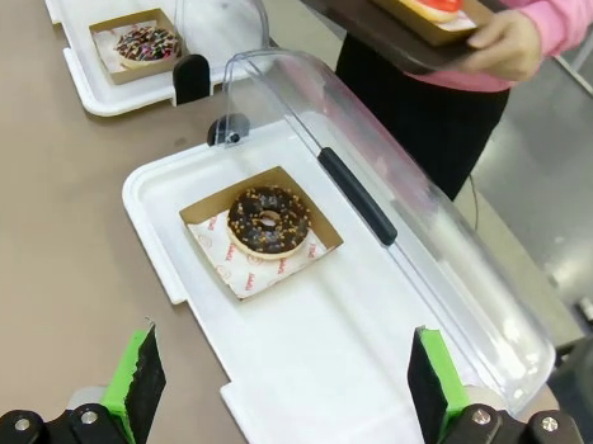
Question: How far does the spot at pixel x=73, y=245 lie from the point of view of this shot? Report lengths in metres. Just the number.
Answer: 0.491

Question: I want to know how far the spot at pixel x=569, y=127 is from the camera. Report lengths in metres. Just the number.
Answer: 2.395

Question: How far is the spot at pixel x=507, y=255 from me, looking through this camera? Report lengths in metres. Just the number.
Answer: 1.739

